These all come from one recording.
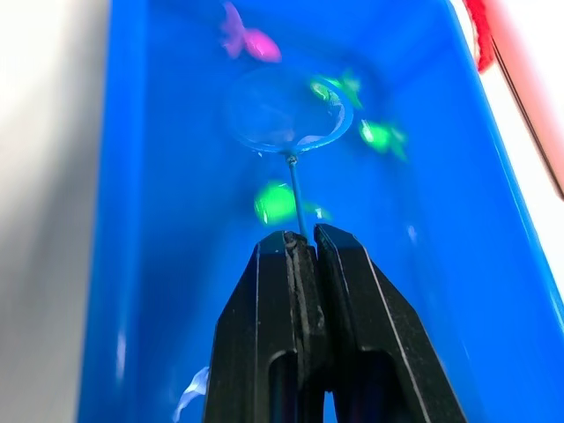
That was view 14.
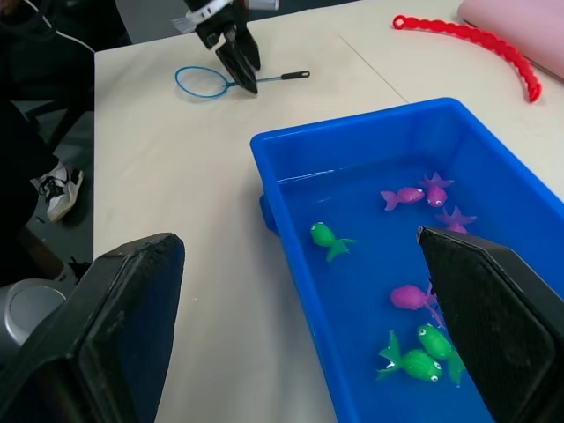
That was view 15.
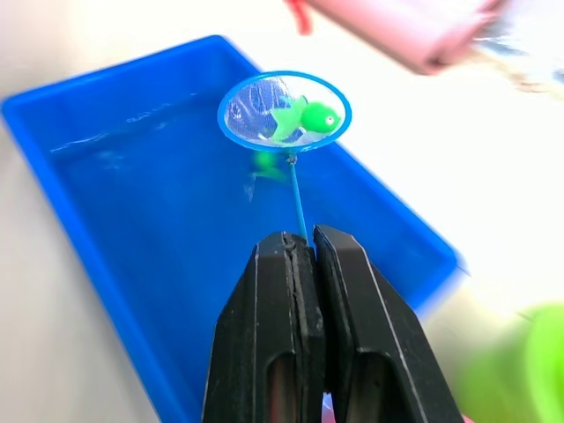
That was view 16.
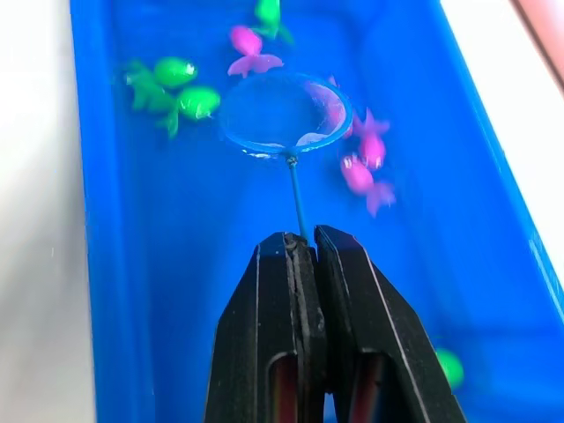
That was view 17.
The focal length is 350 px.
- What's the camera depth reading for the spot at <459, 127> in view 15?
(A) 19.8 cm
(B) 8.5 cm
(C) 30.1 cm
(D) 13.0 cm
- (C) 30.1 cm
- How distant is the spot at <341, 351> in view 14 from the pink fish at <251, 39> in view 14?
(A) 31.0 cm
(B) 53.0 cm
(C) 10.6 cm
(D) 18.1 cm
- (D) 18.1 cm
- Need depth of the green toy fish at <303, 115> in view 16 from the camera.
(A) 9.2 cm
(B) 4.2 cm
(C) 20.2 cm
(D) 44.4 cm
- (C) 20.2 cm
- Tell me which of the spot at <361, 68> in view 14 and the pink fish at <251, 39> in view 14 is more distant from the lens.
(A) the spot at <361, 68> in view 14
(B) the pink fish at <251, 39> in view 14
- (A) the spot at <361, 68> in view 14
